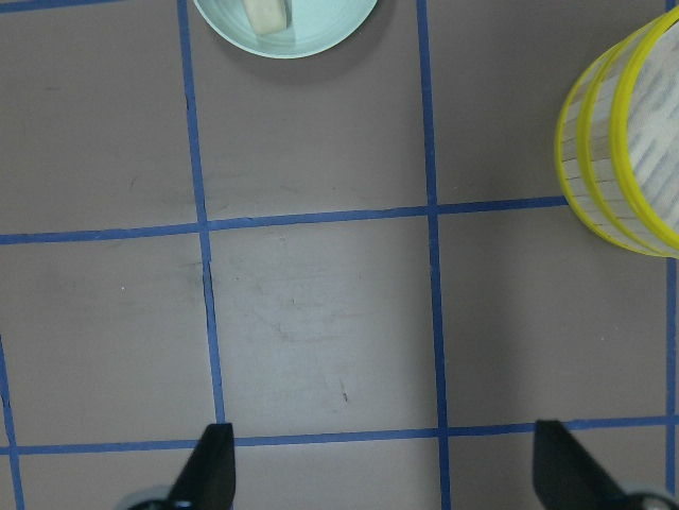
What's the z-distance of the surface at (398, 74) from the camera? No need to be exact.
Approximately 0.49 metres.
What's the camera depth reading for the surface at (632, 472)? No need to be exact.
Close to 0.52 metres.
What distance separates the surface at (545, 232) from the surface at (336, 313)? No need to be exact.
The distance is about 0.23 metres.
Guess how far the surface at (301, 103) is from the lens. No need to be exact.
That's 0.50 metres.
how far away is the surface at (398, 74) from the surface at (301, 103)
No need to be exact.
Roughly 0.10 metres.
